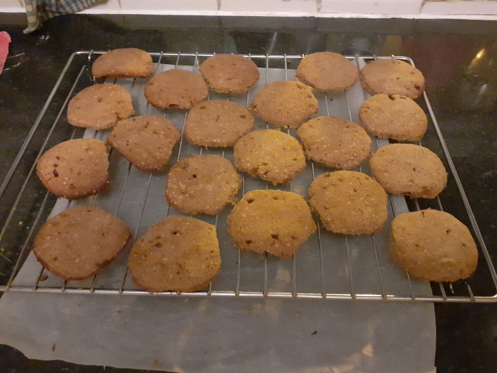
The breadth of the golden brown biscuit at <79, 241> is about 0.073 metres.
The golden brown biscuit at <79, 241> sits 0.360 metres from the camera.
